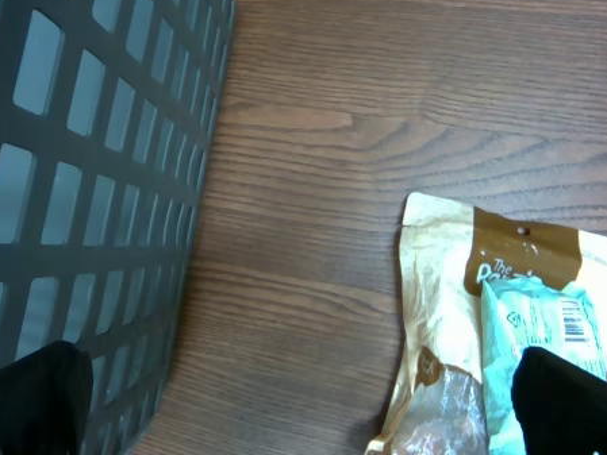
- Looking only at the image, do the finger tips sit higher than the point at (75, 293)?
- No.
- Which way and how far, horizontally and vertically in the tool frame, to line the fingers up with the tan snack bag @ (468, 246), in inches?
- Move the gripper 4.3 in right and 2.6 in down.
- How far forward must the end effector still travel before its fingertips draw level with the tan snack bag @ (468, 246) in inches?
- Close to 6.5 in.
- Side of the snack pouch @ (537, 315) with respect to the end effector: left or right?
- Right!
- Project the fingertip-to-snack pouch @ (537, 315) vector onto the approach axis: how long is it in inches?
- Estimated 4.9 in.
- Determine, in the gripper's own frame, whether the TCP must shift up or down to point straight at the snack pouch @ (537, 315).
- In gripper coordinates, the vertical direction toward the snack pouch @ (537, 315) is down.
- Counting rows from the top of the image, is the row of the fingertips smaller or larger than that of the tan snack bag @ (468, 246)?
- The row number is larger for the fingertips.
